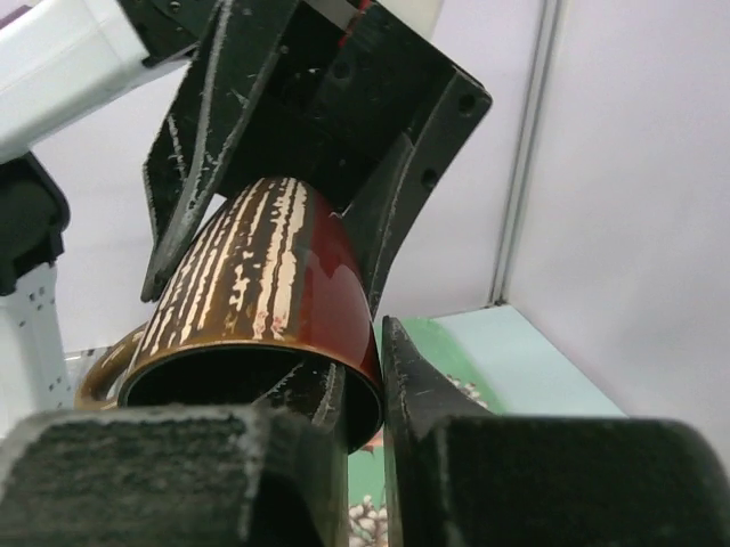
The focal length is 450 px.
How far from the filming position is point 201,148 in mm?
139

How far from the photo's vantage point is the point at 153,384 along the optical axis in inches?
4.84

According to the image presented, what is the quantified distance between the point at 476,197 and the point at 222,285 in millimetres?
793

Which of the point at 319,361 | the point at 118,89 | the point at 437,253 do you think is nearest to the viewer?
the point at 319,361

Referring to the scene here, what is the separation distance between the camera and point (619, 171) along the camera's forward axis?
2.103ft

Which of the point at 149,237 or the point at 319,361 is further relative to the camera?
the point at 149,237

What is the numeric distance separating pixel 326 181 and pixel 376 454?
0.492m

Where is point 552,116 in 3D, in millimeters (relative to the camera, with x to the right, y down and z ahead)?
(313, -273, 759)

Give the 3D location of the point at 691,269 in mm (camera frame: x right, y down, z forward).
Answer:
(404, -8, 554)

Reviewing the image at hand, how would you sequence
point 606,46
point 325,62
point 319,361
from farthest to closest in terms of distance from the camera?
point 606,46, point 325,62, point 319,361

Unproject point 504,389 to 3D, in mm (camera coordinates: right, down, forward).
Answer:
(216, 181, 713)

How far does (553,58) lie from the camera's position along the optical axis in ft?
2.424

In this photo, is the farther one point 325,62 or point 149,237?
point 149,237

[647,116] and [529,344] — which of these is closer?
[647,116]

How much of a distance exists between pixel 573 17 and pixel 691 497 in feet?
2.735

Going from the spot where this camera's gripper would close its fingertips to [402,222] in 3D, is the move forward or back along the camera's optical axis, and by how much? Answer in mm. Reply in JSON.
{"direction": "forward", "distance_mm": 23}

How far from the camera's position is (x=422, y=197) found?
0.177 m

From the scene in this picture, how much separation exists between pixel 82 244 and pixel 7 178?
0.395 metres

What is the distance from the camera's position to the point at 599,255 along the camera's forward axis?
0.696 meters

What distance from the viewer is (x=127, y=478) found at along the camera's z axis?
3.1cm

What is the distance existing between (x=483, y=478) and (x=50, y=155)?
0.762m

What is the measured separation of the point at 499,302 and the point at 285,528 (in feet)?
3.204

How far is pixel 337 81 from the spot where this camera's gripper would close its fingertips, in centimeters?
9.5

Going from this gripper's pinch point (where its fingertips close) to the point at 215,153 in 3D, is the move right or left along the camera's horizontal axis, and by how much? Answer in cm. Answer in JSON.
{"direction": "left", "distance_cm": 4.8}

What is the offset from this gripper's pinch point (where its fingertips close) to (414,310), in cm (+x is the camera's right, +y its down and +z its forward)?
(9.5, 5.5, 79.1)

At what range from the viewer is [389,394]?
0.084m

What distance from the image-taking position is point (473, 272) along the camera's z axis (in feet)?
3.078
